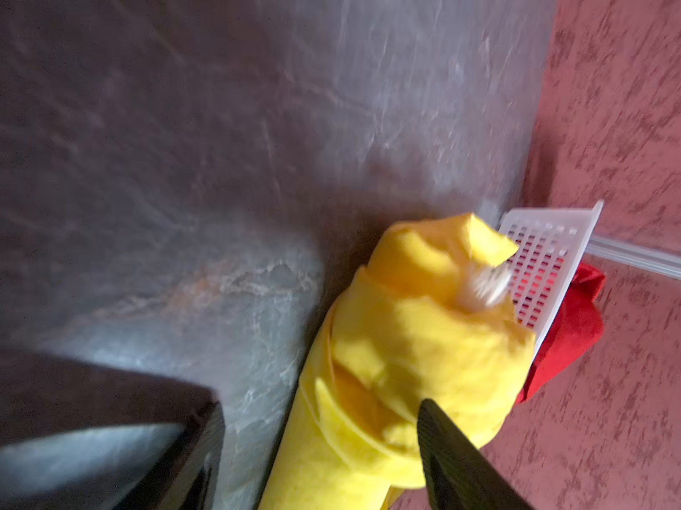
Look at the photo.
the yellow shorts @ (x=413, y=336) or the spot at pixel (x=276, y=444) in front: the yellow shorts @ (x=413, y=336)
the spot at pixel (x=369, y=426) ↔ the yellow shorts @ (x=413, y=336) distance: 3 centimetres
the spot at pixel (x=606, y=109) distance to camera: 40 centimetres
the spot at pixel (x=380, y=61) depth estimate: 10 centimetres
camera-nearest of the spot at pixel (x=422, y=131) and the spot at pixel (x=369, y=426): the spot at pixel (x=369, y=426)
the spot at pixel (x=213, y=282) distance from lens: 8 centimetres
